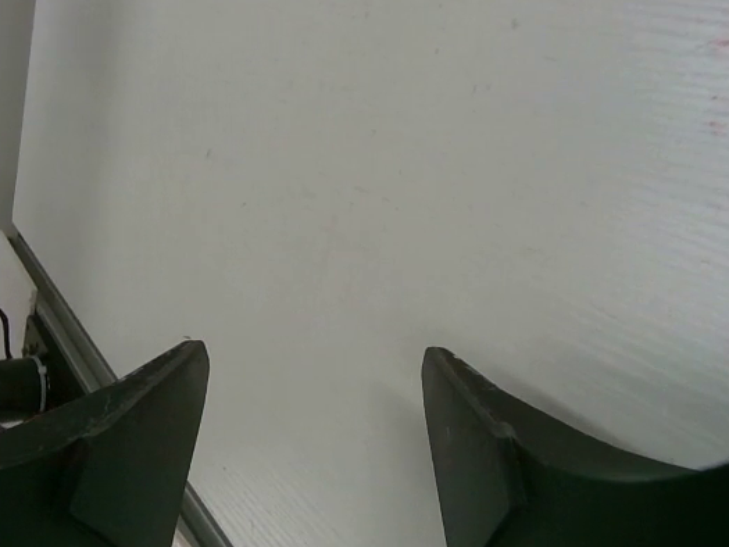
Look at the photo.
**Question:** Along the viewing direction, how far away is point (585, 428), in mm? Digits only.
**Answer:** 172

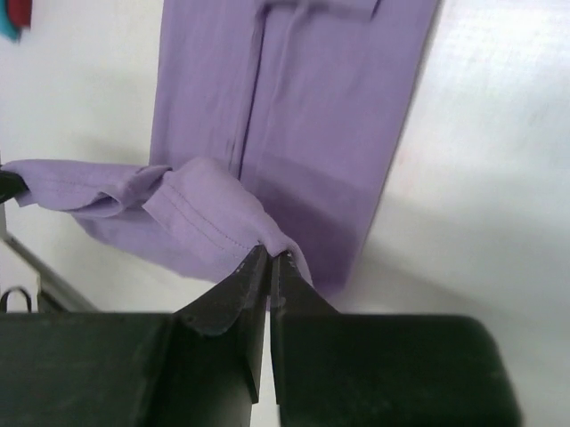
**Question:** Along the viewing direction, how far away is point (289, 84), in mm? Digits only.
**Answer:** 253

